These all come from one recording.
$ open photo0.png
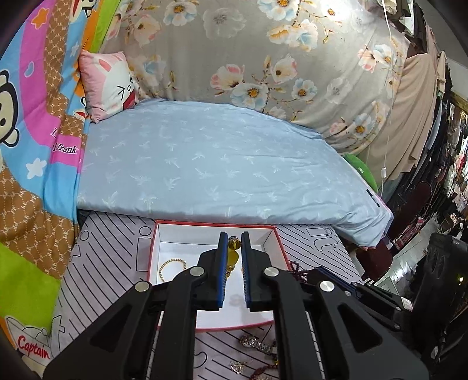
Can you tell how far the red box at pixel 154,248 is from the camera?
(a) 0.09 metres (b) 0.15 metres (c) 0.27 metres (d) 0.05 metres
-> (c) 0.27 metres
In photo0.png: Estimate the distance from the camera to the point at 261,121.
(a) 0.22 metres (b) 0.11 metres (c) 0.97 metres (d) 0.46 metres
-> (c) 0.97 metres
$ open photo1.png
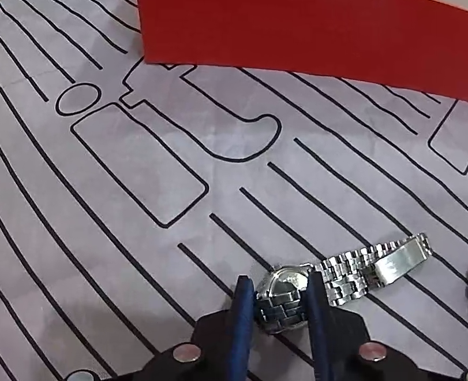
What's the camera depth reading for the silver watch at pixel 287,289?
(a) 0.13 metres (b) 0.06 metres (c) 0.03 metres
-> (a) 0.13 metres
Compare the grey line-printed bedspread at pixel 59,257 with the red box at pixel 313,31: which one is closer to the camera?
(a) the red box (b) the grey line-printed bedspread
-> (b) the grey line-printed bedspread
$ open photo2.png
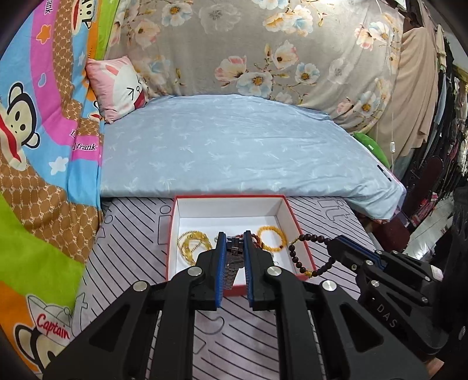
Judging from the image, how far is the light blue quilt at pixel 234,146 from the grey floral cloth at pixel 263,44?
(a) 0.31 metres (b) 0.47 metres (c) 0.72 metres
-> (c) 0.72 metres
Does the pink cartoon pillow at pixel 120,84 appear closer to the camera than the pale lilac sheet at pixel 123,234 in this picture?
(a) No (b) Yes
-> (a) No
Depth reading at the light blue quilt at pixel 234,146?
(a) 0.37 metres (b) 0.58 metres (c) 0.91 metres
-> (b) 0.58 metres
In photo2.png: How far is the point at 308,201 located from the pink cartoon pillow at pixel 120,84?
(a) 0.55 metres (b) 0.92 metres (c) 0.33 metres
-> (b) 0.92 metres
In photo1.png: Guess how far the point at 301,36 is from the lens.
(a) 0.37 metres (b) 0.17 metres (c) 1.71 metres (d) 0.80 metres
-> (b) 0.17 metres
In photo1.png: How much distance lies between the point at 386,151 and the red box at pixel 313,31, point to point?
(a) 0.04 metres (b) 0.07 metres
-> (b) 0.07 metres
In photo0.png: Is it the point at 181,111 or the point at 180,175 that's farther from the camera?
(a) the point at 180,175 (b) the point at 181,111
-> (b) the point at 181,111
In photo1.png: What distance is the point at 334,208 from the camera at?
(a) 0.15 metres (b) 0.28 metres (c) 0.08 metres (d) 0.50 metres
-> (a) 0.15 metres
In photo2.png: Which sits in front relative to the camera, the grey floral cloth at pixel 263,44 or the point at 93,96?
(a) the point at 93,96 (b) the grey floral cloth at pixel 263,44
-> (a) the point at 93,96
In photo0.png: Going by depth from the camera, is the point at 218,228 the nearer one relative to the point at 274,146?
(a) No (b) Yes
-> (b) Yes
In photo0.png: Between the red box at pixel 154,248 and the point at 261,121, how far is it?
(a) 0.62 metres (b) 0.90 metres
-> (b) 0.90 metres
